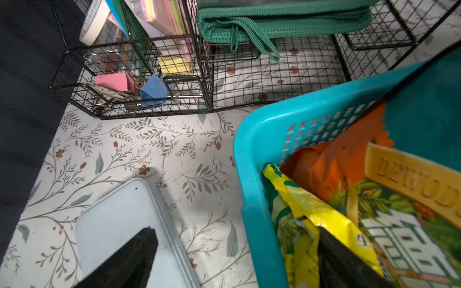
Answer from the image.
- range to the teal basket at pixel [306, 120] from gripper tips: 0.10 m
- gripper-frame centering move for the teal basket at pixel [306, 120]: right 0.06 m, up 0.04 m
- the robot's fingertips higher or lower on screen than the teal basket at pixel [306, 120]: lower
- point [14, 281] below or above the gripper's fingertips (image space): below
